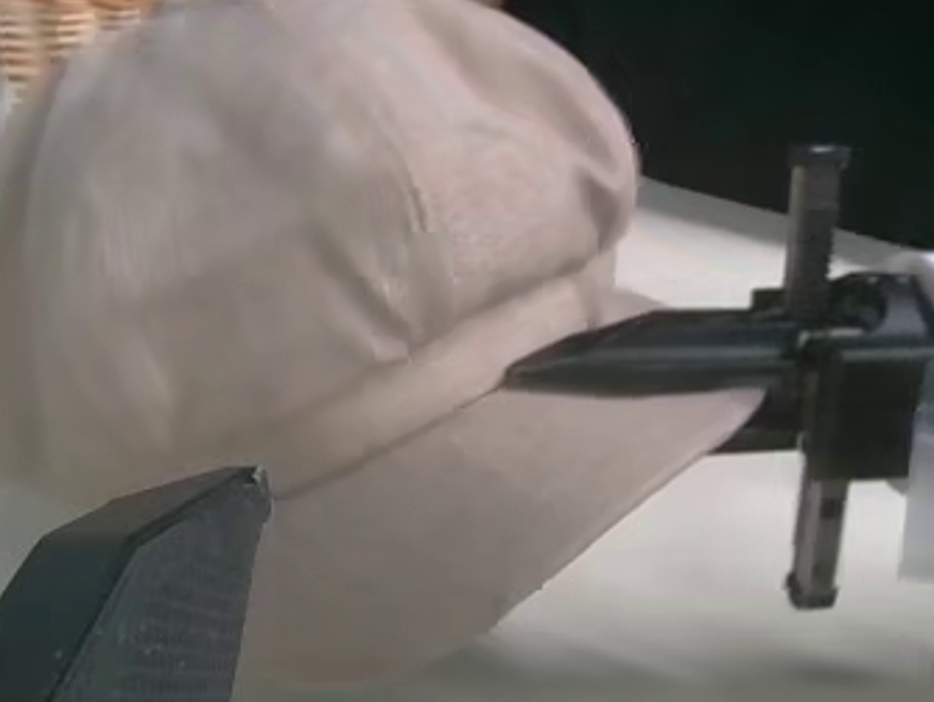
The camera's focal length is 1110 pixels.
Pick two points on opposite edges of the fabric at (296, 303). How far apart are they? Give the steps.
Physical span ~ 16.2 cm
Opposite edges: (93, 51), (530, 593)
Apparent span = sqrt((530 - 93)**2 + (593 - 51)**2) = 696 px
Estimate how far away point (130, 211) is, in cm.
24.1
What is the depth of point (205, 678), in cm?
8.6
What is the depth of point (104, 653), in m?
0.068
